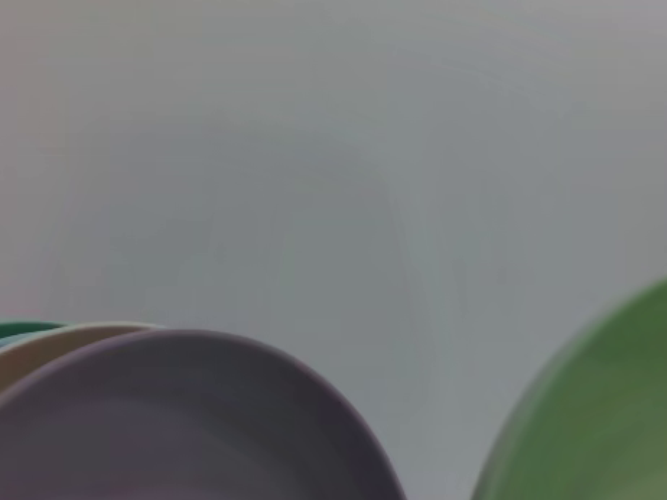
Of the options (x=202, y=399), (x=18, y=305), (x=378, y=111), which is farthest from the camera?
(x=378, y=111)

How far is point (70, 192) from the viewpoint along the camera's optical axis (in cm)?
44.0

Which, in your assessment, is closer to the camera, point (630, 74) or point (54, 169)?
point (54, 169)

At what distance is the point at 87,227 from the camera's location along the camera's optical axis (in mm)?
443

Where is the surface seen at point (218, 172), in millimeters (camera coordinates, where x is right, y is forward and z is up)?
(-62, 476, 42)

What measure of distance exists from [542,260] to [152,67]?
0.881ft

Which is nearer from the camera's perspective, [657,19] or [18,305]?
[18,305]

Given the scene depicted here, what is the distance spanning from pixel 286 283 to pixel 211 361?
0.23m

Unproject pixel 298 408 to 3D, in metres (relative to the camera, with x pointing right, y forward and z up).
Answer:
(-0.011, 0.283, -0.051)

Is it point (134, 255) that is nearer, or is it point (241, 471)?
point (241, 471)

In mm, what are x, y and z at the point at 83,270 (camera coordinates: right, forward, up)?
(-127, 440, -11)

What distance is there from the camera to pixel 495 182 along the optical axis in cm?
55.1

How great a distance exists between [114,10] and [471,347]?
0.926ft

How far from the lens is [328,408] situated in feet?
0.93

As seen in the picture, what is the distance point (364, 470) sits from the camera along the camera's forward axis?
293 mm

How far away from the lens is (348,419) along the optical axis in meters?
0.29

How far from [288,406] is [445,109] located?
0.30m

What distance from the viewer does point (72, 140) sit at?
0.44m

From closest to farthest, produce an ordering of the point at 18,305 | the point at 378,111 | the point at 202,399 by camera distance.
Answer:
the point at 202,399 → the point at 18,305 → the point at 378,111

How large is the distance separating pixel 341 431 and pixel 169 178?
0.721 ft

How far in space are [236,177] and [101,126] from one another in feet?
0.25

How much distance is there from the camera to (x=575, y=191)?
0.57 meters

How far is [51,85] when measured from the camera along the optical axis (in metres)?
0.44
